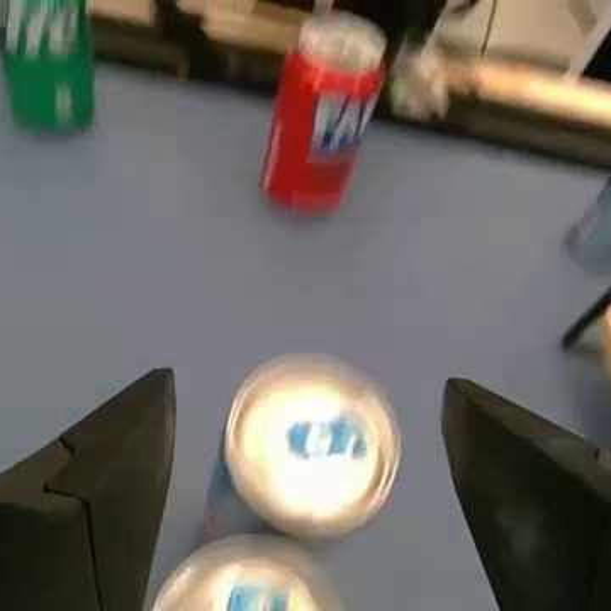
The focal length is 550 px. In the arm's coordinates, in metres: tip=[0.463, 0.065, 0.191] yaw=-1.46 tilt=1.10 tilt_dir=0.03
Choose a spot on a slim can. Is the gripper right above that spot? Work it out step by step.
Slim can: pixel (309, 459)
Where the gripper would land: (273, 506)
Offset right in the picture ≈ 0.010 m
Offset up in the picture ≈ 0.014 m
Picture right, in the arm's axes = (cos(yaw), sin(yaw)) = (cos(-1.46), sin(-1.46)) = (0.111, -0.994)
Picture up, in the arm's axes = (-sin(yaw), cos(yaw)) = (0.994, 0.111)
Move = offset right · picture right + offset up · picture up = 0.010 · (0.111, -0.994) + 0.014 · (0.994, 0.111) = (0.015, -0.008) m
New position = tip + move = (0.463, 0.065) + (0.015, -0.008) = (0.478, 0.057) m
Distance to move = √(0.015² + (-0.008)²) = 0.017 m
Lined up (within 0.02 m)? 0.017 < 0.02, so yes
